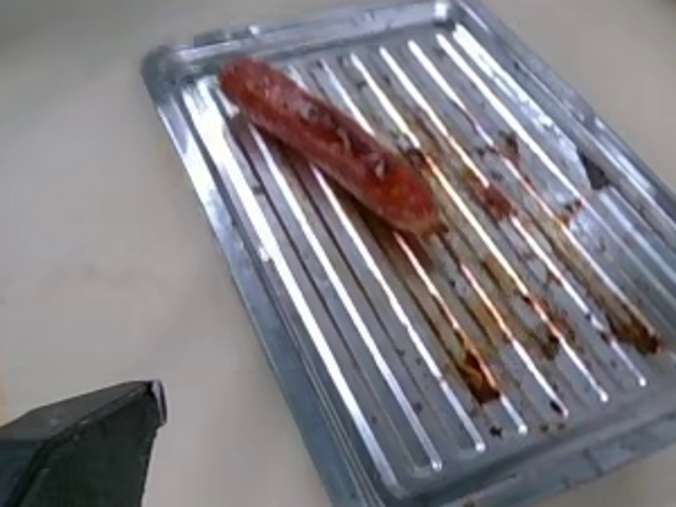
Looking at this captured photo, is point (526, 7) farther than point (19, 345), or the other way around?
point (526, 7)

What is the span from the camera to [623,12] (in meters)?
0.39

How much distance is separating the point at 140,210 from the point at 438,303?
10.6 cm

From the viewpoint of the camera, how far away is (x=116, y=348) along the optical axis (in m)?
0.27

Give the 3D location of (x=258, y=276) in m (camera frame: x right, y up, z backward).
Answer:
(-0.023, -0.007, -0.270)

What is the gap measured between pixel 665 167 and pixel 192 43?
7.41 inches

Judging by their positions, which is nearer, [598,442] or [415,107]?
[598,442]

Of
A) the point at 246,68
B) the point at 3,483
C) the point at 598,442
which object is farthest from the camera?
the point at 246,68

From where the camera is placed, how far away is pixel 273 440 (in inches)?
9.65

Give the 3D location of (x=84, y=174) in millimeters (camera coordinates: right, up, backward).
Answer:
(-86, 26, -318)

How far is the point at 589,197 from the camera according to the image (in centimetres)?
29.7

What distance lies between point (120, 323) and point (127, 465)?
182 mm

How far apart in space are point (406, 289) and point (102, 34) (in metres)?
0.18

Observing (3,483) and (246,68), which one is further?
(246,68)

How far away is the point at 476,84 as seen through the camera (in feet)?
1.12

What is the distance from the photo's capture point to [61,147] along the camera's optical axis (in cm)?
32.8

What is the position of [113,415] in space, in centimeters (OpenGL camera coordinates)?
(-2.2, -1.7, -9.2)

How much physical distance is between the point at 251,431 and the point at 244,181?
0.09 meters

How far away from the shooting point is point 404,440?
0.23 m

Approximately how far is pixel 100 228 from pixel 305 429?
0.366 feet

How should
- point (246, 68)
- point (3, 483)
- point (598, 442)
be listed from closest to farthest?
point (3, 483)
point (598, 442)
point (246, 68)

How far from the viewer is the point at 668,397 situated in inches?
9.48

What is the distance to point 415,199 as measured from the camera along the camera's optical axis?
0.919 feet
